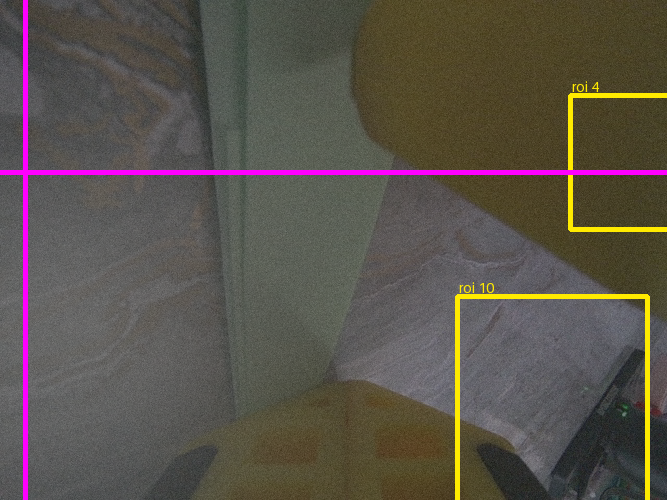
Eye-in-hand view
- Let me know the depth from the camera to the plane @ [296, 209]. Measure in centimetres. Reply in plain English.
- The plane @ [296, 209] sits 6.6cm from the camera.
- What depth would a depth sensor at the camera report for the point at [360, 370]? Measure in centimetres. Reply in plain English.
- The estimated depth of the point at [360, 370] from the camera is 9.8cm.
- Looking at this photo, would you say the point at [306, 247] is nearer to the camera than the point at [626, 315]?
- Yes
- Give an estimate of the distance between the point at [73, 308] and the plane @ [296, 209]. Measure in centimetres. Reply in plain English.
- Straight-line distance, the point at [73, 308] to the plane @ [296, 209]: 3.4cm.
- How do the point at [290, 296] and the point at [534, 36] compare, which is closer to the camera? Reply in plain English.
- From the camera's viewpoint, the closer of the point at [290, 296] and the point at [534, 36] is the point at [534, 36].
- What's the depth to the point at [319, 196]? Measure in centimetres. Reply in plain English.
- The camera's distance to the point at [319, 196] comes out to 6.8cm.
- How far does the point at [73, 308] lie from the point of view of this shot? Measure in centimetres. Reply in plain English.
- The point at [73, 308] sits 5.1cm from the camera.
